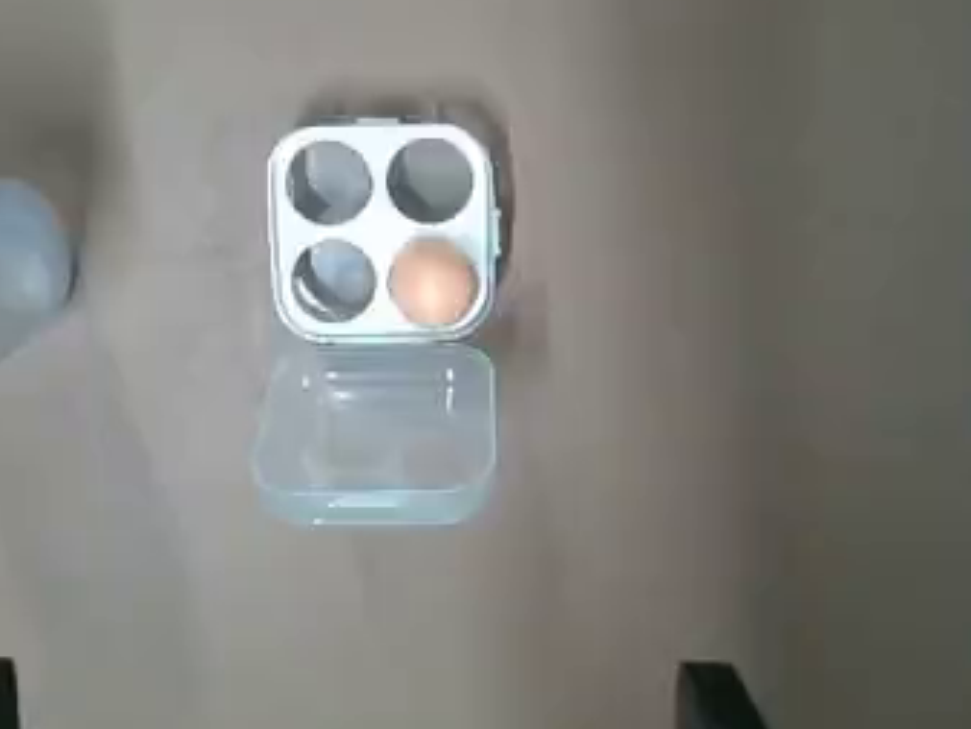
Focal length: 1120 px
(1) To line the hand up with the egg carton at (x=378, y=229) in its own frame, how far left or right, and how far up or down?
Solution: Move 0.015 m to the left and 0.044 m up.
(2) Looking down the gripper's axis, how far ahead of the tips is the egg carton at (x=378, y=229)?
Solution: About 0.378 m along the axis.
